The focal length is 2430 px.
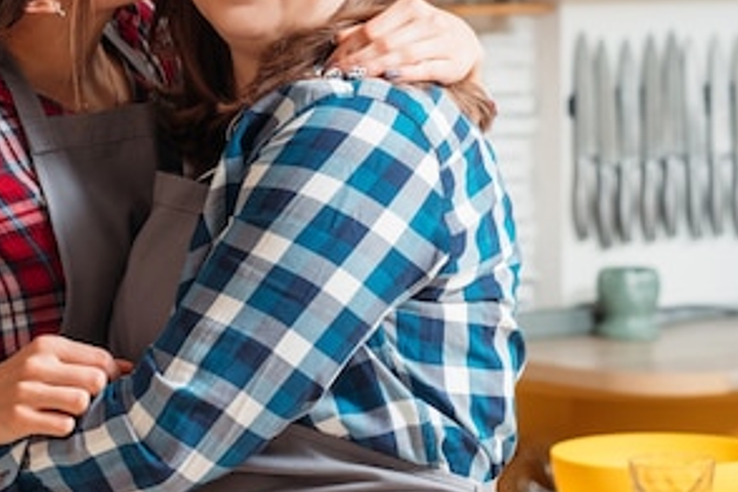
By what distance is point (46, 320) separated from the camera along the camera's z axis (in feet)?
6.94

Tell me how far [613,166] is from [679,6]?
0.40m

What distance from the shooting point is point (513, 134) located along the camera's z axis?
506 cm

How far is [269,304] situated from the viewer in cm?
186

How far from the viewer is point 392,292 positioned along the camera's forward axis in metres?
1.89

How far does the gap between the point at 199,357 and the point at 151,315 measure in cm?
18

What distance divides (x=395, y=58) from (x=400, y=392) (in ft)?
0.91

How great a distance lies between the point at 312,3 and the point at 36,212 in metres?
0.30

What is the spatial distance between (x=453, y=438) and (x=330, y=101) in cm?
29

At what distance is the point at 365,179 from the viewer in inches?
73.8

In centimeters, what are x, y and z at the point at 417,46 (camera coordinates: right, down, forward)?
(4, -17, 202)

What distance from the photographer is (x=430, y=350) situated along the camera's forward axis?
194 centimetres

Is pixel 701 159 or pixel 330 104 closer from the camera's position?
pixel 330 104

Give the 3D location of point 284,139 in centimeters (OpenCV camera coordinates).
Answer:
(-7, -8, 190)

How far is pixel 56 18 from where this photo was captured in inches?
86.2

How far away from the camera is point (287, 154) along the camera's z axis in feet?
6.19

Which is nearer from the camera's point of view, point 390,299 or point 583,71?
point 390,299

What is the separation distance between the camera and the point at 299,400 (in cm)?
187

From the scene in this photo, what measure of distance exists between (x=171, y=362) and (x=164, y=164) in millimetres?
377

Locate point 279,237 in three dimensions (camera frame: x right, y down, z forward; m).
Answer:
(-0.07, -0.01, 1.86)

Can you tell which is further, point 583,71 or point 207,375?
point 583,71
